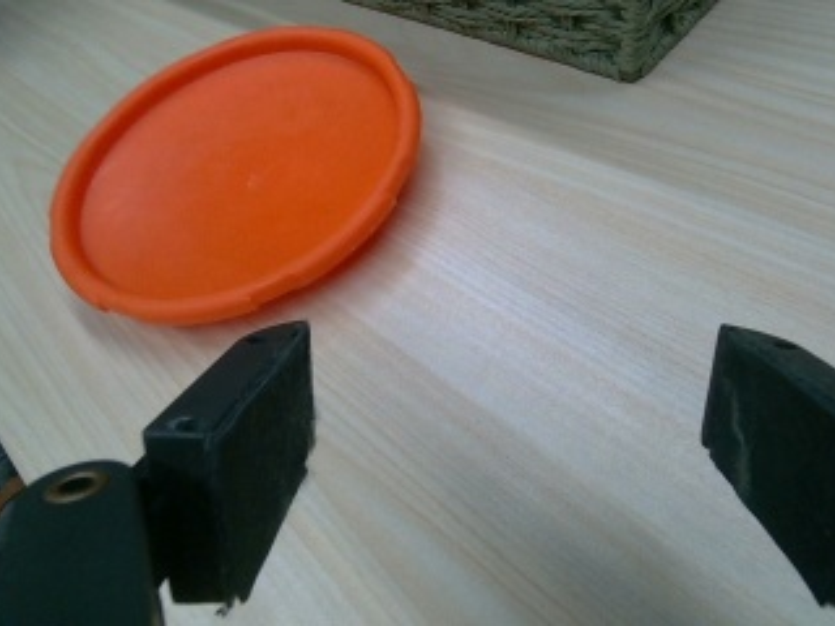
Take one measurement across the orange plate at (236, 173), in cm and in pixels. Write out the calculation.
Actual size: about 14.6 cm
Edges: (56, 262), (414, 91)
Apparent size = sqrt((414 - 56)^2 + (262 - 91)^2) = 397 px
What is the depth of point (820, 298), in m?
0.16
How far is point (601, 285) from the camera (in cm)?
17.6
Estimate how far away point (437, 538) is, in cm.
14.5
